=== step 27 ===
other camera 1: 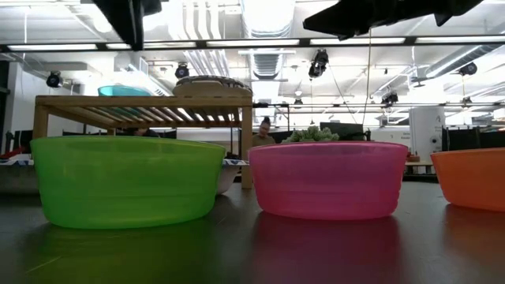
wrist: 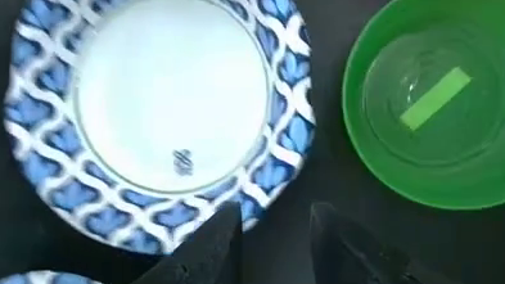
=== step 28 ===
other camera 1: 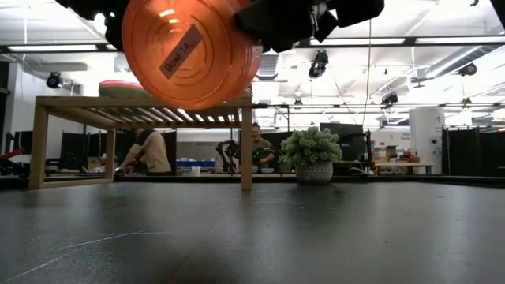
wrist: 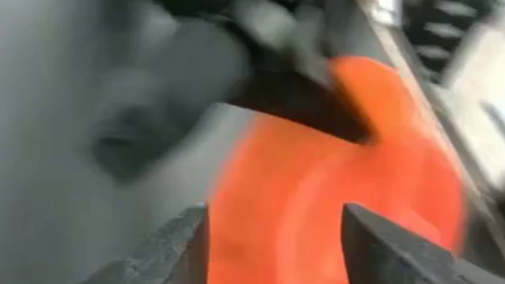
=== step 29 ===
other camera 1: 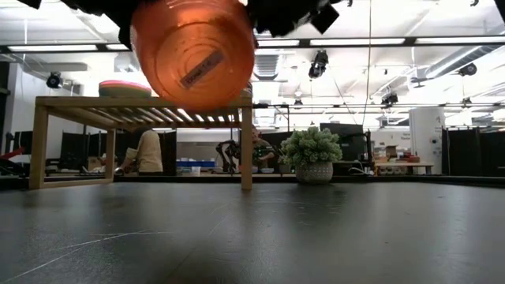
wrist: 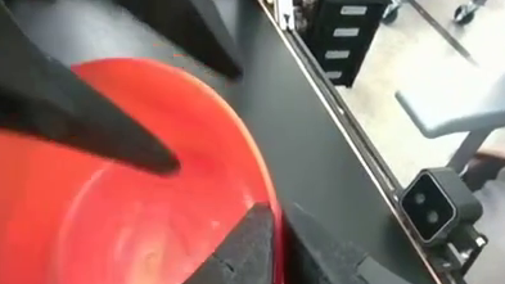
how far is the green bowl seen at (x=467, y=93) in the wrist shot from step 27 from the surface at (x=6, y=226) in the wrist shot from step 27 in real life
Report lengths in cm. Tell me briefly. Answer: I get 31.9 cm.
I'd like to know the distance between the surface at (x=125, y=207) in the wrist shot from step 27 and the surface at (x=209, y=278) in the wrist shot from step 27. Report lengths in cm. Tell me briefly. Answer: Best guess: 20.0 cm.
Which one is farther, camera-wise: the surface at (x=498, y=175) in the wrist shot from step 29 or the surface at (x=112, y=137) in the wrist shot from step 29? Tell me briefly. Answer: It would be the surface at (x=498, y=175) in the wrist shot from step 29.
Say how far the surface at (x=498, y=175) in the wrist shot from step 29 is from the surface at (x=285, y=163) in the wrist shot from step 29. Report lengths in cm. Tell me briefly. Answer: Around 46.9 cm.
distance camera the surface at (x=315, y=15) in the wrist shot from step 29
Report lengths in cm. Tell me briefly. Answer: Estimated at 69.1 cm.
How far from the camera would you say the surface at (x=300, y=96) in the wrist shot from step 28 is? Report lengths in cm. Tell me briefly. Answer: About 19.2 cm.
